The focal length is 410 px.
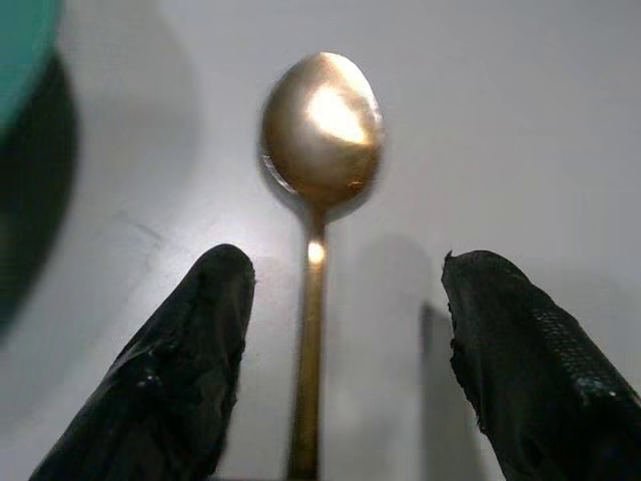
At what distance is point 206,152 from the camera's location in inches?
4.84

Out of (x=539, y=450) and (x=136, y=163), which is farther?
(x=136, y=163)

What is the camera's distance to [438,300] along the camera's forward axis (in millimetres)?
113

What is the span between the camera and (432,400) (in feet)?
0.332

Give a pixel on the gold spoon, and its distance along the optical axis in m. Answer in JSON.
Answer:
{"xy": [315, 180], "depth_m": 0.118}

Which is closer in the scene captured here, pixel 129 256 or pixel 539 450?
pixel 539 450

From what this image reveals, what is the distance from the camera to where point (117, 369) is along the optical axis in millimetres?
62

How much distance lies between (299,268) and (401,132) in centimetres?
5.9

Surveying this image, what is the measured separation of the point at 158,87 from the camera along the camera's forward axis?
129 millimetres

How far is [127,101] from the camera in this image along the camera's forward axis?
0.411 ft

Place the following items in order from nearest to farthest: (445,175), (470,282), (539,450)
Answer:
(539,450) < (470,282) < (445,175)

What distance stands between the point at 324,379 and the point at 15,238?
0.286ft

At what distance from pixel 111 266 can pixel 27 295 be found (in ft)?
0.065

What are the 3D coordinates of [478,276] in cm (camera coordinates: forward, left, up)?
(9.5, -3.7, -0.9)

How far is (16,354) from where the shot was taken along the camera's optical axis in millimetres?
94

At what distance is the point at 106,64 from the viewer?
12.8 centimetres

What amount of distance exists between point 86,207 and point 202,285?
5.6 centimetres

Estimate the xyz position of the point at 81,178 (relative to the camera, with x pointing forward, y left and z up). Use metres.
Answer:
(0.113, 0.067, 0.016)
